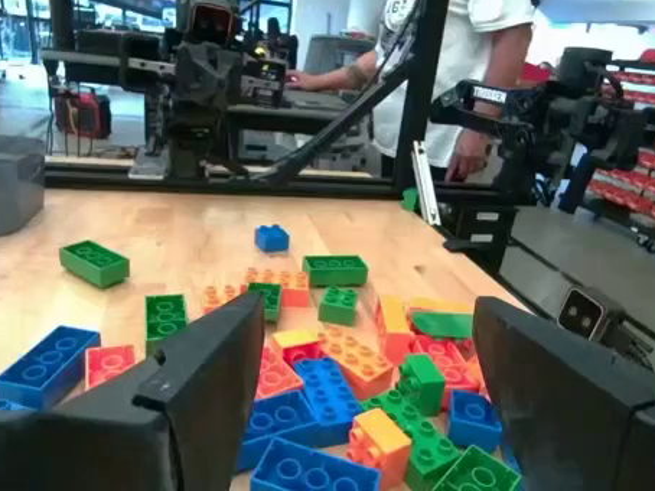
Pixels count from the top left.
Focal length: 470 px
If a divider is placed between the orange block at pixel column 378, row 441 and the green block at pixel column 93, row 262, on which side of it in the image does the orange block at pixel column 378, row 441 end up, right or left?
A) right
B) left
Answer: A
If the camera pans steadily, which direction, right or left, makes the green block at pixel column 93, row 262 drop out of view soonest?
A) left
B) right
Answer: B
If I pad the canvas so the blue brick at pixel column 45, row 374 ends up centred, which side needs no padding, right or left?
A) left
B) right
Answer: B
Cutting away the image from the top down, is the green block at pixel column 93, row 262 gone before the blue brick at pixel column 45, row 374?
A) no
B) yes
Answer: B
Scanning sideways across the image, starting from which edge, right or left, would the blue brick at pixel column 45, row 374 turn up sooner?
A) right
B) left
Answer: B
